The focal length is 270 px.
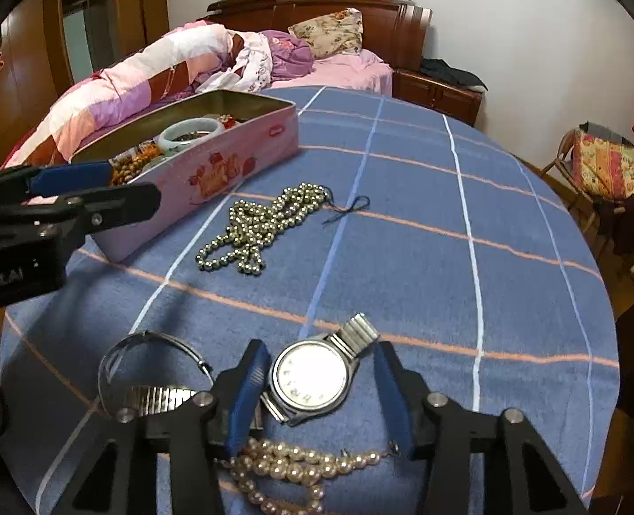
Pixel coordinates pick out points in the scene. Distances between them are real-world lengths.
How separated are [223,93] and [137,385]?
31.4cm

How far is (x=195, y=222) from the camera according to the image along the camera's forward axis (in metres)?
0.179

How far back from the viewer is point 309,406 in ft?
0.323

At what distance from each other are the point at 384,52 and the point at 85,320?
1841 millimetres

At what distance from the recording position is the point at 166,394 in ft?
0.305

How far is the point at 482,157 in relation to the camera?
0.249 meters

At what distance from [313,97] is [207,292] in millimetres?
313

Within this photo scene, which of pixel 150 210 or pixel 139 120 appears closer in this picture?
pixel 150 210

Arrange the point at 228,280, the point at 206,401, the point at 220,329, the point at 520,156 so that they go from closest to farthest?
the point at 206,401 → the point at 220,329 → the point at 228,280 → the point at 520,156

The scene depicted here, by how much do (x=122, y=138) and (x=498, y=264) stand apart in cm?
36.2

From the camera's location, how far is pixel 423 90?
1267 mm

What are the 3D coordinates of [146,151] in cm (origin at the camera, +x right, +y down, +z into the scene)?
(-16.6, -10.8, 21.5)

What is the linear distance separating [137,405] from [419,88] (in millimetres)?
1709

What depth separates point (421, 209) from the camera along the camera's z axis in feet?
0.623

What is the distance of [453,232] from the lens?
6.87 inches

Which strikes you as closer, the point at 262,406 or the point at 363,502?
the point at 363,502

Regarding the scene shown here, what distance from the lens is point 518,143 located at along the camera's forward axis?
1.421 metres

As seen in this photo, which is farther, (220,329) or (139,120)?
(139,120)

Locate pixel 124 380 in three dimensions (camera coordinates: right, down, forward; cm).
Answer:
(-9.9, 6.1, 10.3)

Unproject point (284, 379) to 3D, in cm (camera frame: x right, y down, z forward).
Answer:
(-1.4, 5.1, 10.6)

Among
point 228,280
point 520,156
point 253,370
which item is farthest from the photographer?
point 520,156

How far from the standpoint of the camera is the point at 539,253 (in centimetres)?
16.1

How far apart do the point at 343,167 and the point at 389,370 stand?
177 mm
